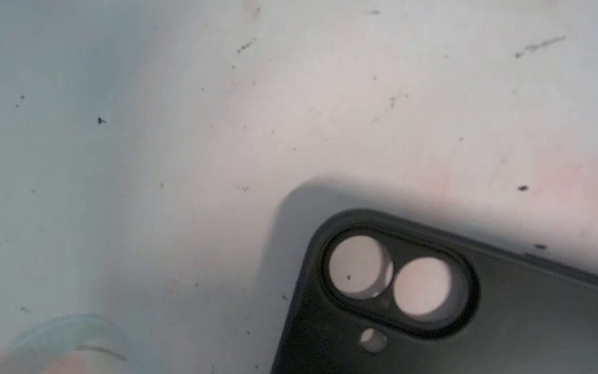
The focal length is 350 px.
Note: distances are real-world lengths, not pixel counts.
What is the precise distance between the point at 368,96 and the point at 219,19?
0.050 meters

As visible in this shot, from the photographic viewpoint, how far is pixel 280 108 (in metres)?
0.107

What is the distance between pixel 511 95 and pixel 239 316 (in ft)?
0.301

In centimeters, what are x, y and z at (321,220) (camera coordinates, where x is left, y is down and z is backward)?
(-0.6, 1.0, -10.2)

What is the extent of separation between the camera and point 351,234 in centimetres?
9.6

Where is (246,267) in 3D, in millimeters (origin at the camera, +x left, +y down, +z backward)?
(16, 23, -102)

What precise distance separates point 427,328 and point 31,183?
13.4 cm

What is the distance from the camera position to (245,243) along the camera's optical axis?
103 millimetres

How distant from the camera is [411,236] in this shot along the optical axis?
0.095 m

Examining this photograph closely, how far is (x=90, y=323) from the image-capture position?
10.5cm

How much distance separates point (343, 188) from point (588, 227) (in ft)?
0.197

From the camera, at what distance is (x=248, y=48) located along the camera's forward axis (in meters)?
0.110

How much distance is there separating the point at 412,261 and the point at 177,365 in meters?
0.077

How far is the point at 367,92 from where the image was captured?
10.5 cm

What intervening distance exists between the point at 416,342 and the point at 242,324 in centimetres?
4.9

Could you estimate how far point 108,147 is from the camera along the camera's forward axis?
111mm

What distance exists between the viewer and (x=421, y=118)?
103 millimetres

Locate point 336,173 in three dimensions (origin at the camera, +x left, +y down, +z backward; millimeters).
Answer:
(-10, -3, -103)
